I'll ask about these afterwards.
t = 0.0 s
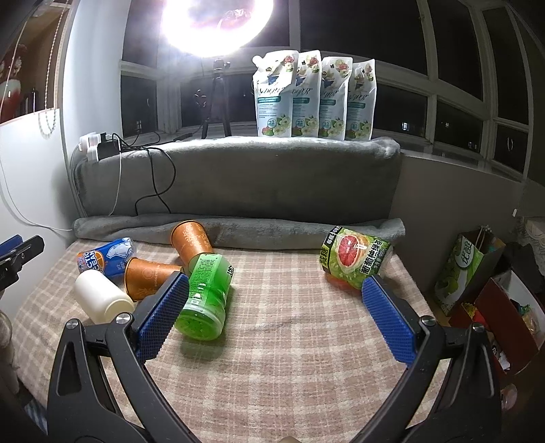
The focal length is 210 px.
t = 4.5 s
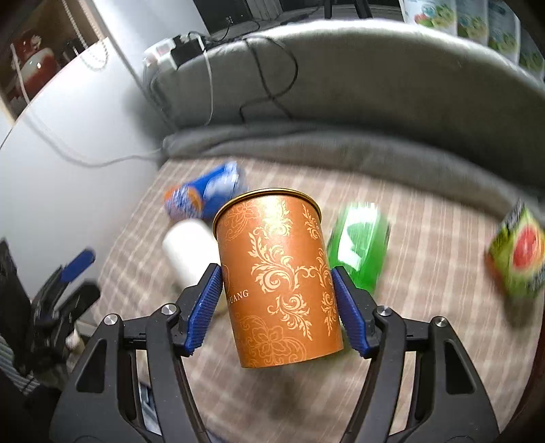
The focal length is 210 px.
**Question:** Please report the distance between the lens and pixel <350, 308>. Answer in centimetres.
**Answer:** 8.0cm.

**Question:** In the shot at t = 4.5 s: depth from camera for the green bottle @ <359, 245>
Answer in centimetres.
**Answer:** 17.4cm.

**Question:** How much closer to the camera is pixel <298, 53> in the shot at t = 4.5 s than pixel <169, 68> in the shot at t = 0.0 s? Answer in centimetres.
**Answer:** 65.9cm.

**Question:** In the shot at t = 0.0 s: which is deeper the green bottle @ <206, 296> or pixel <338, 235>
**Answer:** Pixel <338, 235>.

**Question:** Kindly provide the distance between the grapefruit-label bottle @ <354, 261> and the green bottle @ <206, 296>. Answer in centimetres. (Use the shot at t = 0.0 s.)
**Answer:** 19.9cm.

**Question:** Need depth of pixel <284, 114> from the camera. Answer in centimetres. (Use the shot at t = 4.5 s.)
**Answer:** 31.1cm.

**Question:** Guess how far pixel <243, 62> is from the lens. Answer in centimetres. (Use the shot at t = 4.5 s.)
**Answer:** 25.0cm.

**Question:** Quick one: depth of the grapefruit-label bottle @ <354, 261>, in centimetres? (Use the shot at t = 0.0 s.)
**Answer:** 27.2cm.

